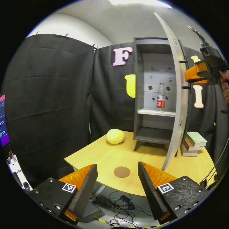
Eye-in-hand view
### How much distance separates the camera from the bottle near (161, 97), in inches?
27.0 inches

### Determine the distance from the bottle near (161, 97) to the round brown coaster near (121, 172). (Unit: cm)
64.9 centimetres

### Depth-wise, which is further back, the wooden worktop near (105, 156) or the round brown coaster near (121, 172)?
the wooden worktop

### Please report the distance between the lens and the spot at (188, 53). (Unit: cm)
72.3 centimetres

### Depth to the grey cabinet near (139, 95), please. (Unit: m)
0.742 metres

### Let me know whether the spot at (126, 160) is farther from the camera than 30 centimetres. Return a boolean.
true

